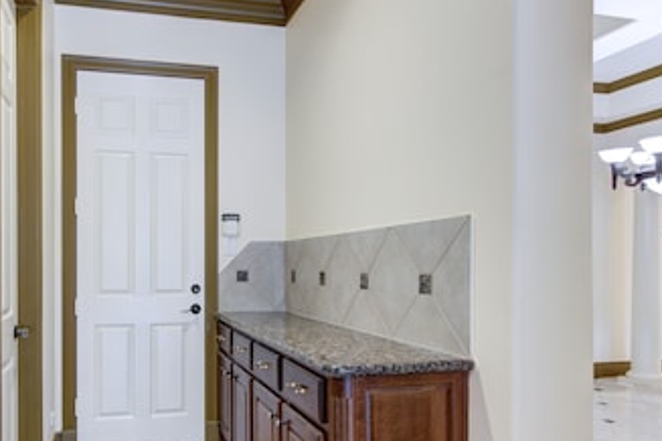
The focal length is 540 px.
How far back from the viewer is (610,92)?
6.27 m

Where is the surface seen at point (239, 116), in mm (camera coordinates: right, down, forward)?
(-642, -692, 3687)

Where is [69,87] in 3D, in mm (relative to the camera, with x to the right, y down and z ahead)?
(-1623, -821, 3190)

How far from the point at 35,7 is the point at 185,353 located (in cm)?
216

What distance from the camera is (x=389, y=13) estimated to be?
2.58m

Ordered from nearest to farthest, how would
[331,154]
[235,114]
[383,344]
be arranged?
1. [383,344]
2. [331,154]
3. [235,114]

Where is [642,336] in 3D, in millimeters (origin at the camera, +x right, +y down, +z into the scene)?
(3109, 1248, 6331)

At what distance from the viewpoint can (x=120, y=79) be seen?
3.36 metres

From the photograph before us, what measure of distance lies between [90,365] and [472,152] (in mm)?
2530

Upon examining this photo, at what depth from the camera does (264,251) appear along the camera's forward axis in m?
3.66

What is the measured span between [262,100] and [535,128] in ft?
7.47

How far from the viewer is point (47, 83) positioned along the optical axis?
114 inches

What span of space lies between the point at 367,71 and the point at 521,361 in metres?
1.55

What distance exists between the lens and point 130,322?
326 cm

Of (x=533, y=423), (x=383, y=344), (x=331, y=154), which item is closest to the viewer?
(x=533, y=423)

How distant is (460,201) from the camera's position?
6.67ft

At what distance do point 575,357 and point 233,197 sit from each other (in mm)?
2327

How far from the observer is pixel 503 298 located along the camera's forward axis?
1.81 meters

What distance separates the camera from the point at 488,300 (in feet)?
6.13

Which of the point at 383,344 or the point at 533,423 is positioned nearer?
the point at 533,423

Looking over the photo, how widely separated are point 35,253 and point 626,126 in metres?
6.09

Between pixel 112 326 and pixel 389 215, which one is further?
pixel 112 326
